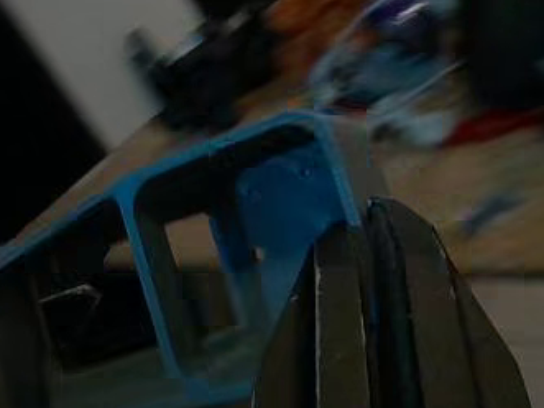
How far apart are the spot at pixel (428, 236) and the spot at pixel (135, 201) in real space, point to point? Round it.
about 6 centimeters
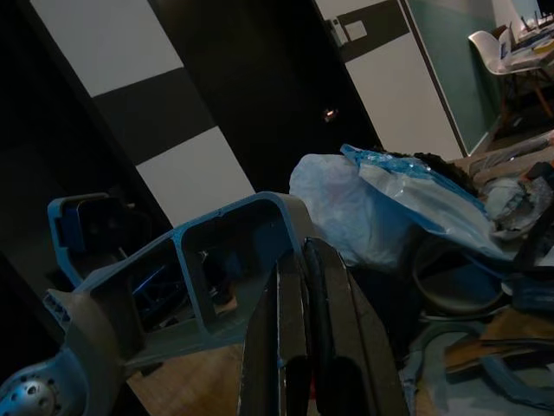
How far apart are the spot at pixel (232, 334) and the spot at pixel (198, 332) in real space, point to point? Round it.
about 2 centimeters
